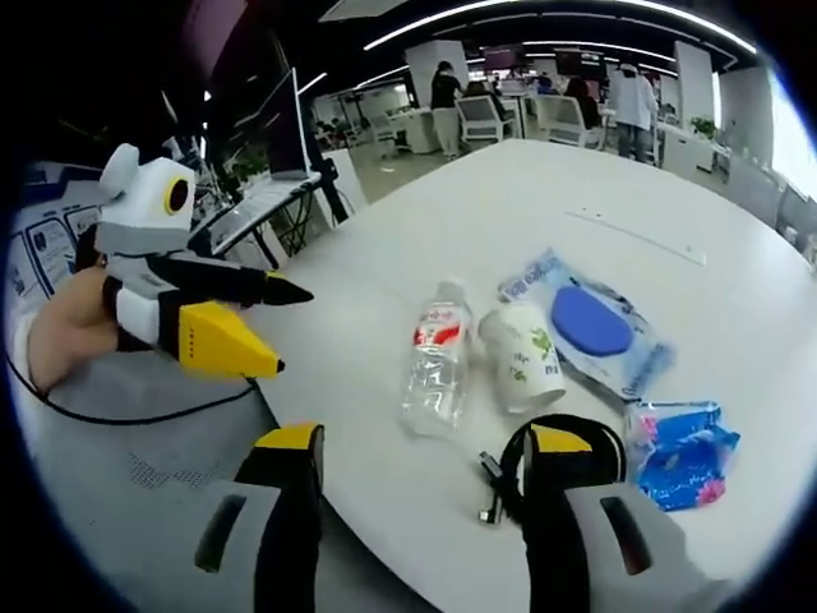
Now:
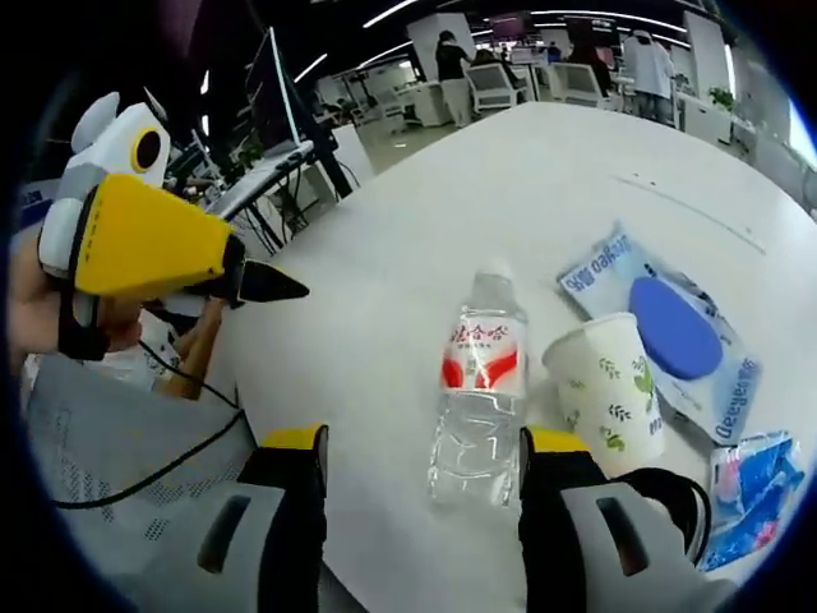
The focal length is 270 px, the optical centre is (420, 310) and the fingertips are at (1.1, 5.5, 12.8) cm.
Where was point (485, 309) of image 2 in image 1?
[441, 302]
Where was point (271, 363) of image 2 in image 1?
[282, 346]
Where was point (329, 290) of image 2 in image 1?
[330, 294]
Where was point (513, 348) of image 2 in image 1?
[457, 324]
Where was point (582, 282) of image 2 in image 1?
[518, 291]
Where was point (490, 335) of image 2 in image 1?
[443, 316]
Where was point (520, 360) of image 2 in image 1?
[462, 332]
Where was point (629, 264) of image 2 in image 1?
[557, 278]
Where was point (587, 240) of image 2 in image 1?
[524, 260]
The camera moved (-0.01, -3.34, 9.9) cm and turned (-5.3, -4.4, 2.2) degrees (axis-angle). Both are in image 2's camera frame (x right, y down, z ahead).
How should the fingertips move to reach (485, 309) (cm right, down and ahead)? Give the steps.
Same point in image 1: (441, 302)
Lens distortion: small
With the camera's turn undone = (441, 302) rotated by (5.3, 4.4, -2.2) degrees = (461, 275)
Disparity in y = 275 - 309 = -34 px
Pixels from centre = 275 - 310 = -35 px
Depth = (focal length × move down - pixels from centre × move ahead) / disparity = (270 × (-3.34) - (-35) × 9.9) / (-34) = (-901.8 - (-346.5)) / (-34) = -555.3 / (-34) = 16.3 cm
Right of the camera ≈ 4.1 cm
Down from the camera ≈ -0.1 cm
From the fingertips = (right, down, depth) - fingertips = (4.1, -0.1, 16.3) - (1.1, 5.5, 12.8) = (3.0, -5.6, 3.5) cm
Between the fingers? no
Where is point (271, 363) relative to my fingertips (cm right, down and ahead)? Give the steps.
Same point in image 1: (282, 346)
Lens distortion: too large to triangulate
Depth by eye ≈ 27.7 cm
Right of the camera ≈ -17.5 cm
Down from the camera ≈ 6.2 cm
From the fingertips = (right, down, depth) - fingertips = (-17.5, 6.2, 27.7) - (1.1, 5.5, 12.8) = (-18.6, 0.7, 14.9) cm
Between the fingers? no
